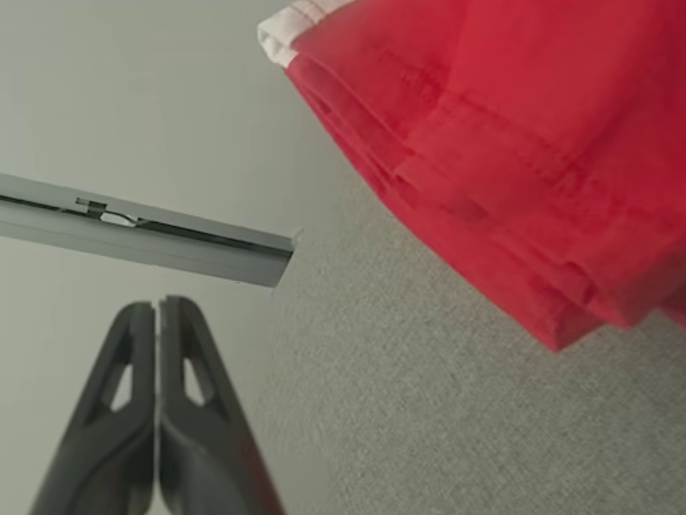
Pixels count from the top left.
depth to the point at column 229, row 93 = 27.4 inches
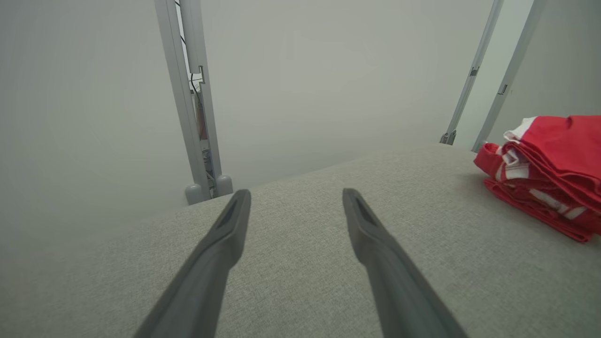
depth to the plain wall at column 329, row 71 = 24.2 inches
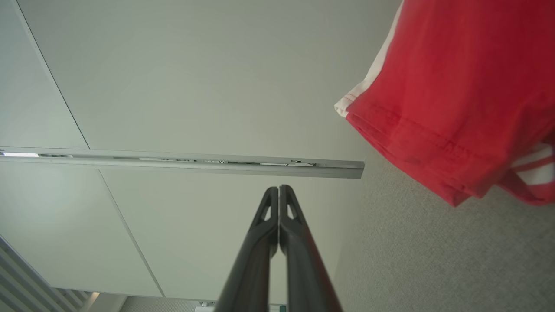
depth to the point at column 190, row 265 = 44.9 inches
